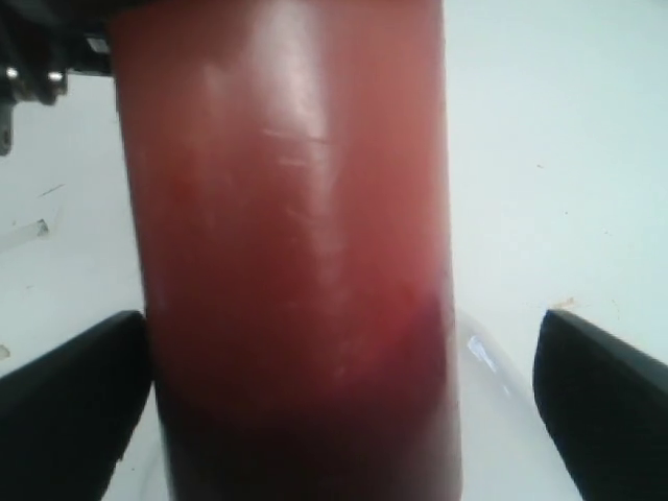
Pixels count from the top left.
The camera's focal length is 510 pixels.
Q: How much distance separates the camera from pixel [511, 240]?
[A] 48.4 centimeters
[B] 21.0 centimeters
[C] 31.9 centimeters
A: [C]
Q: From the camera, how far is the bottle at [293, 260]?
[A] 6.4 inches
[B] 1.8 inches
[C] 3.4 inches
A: [C]
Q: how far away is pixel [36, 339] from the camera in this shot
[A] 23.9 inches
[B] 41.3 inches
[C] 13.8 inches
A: [C]
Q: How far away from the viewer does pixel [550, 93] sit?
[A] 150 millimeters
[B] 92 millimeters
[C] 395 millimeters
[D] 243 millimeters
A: [C]
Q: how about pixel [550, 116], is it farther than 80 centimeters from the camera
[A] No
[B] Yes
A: [A]
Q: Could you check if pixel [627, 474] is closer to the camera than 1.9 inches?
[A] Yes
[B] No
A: [B]
